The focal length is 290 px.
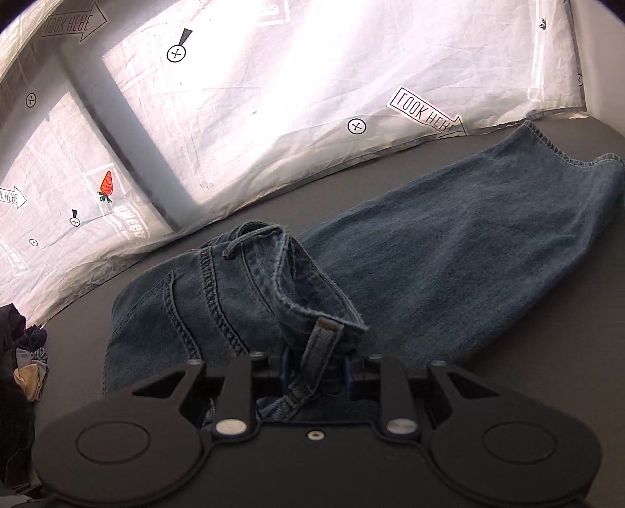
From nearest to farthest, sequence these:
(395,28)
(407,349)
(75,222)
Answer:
(407,349), (395,28), (75,222)

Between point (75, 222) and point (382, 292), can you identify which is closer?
point (382, 292)

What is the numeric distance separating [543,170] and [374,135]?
0.907 feet

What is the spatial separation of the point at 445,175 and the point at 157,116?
426mm

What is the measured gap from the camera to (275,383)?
3.55 inches

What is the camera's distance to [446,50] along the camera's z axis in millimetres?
330

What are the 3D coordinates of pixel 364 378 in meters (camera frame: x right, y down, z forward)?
(0.015, 0.035, 0.090)

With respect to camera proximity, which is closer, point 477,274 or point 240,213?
point 477,274

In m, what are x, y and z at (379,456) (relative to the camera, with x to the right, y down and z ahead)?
(0.012, 0.036, 0.047)

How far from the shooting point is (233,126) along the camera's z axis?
15.46 inches

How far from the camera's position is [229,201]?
0.481 m

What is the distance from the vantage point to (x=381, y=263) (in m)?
0.270

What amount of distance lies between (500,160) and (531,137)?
8.0 centimetres

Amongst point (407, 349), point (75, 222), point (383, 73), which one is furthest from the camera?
point (75, 222)

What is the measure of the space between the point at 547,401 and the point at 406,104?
18.03 inches

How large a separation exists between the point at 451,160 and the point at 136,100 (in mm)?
489

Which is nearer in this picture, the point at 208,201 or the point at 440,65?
the point at 440,65

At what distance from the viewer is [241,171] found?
1.494 ft

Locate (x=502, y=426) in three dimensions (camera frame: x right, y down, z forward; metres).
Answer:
(0.041, 0.035, 0.049)

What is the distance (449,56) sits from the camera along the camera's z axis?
1.110 ft

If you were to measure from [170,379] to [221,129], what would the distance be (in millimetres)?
416

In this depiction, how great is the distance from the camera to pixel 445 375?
7.9cm

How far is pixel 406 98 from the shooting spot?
1.319 ft
